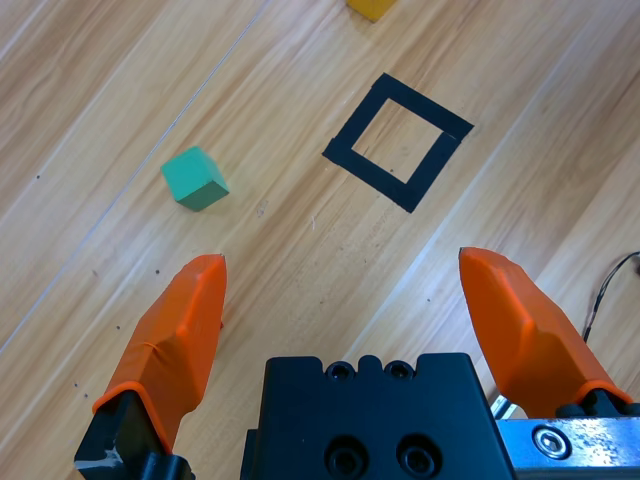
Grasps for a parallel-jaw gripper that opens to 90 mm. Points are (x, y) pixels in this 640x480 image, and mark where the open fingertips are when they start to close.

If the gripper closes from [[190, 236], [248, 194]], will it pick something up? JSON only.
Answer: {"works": false, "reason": "misses"}

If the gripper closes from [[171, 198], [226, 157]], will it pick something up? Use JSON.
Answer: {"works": true}

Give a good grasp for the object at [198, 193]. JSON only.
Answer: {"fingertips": [[166, 201], [234, 162]]}

